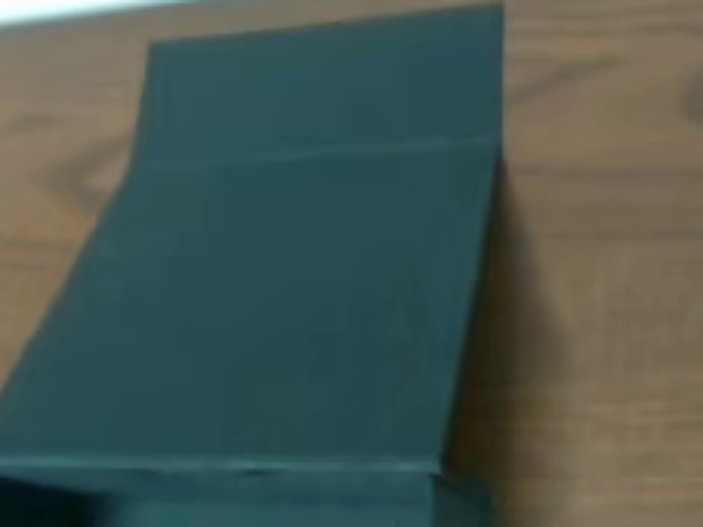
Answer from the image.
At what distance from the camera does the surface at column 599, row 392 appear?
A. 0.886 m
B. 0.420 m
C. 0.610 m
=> B
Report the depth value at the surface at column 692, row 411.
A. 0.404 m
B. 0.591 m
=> A
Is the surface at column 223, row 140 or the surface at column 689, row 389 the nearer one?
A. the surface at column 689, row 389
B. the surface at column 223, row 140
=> A
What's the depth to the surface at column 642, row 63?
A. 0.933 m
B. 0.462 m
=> B
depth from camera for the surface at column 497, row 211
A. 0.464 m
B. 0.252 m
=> A
